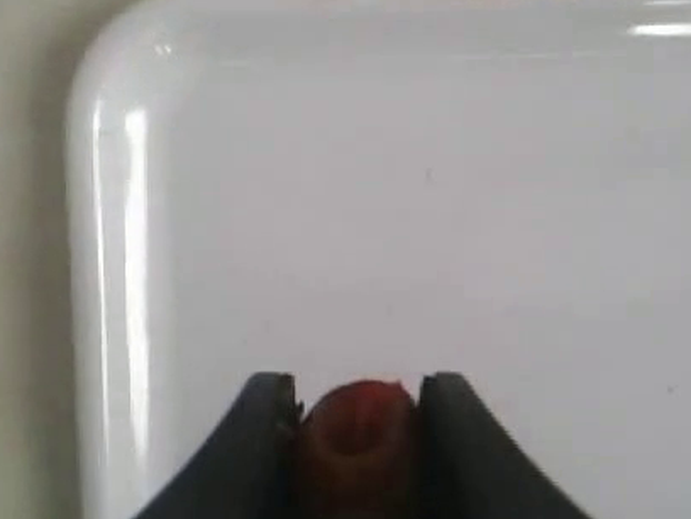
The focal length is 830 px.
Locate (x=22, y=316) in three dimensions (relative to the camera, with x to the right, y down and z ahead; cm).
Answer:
(-7.4, 1.3, 19.5)

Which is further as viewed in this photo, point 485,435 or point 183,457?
point 183,457

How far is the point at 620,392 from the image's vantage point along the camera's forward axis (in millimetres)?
184

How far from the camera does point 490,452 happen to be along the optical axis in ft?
0.31

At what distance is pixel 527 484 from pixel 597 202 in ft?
0.34

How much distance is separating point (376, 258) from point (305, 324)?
0.071 feet

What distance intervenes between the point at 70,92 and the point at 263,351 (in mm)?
70

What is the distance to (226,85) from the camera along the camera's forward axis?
182 mm

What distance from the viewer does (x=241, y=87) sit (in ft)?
0.60

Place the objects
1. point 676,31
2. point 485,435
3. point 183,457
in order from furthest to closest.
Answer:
point 183,457, point 676,31, point 485,435

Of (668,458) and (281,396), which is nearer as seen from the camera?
(281,396)

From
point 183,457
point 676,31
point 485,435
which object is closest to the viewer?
point 485,435

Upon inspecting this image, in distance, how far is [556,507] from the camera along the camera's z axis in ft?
0.28

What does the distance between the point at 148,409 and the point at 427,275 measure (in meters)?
0.07

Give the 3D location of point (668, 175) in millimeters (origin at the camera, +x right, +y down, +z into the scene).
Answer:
(69, -18, 177)

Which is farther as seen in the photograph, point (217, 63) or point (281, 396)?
point (217, 63)

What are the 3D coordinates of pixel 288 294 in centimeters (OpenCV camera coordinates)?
(-1.3, 0.8, 18.7)

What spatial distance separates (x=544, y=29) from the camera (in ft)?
0.57

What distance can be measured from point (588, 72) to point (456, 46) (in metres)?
0.03

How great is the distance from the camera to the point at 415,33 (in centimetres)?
17.5

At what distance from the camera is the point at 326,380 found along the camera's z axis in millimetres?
188

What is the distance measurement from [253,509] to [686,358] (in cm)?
12.8

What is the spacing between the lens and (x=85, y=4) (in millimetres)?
184
